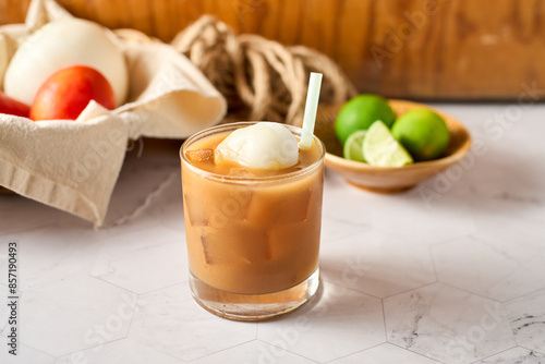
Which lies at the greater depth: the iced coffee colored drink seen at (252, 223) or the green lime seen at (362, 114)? The green lime sits farther back.
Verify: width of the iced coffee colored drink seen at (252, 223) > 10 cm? No
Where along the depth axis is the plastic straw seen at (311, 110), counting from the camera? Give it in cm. 53 cm from the camera.
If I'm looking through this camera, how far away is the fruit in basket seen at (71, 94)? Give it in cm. The fruit in basket seen at (71, 94) sits about 63 cm away.
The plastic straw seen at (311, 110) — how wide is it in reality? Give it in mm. Best guess: 7 mm.
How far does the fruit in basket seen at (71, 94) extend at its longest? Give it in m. It's 0.06 m long.
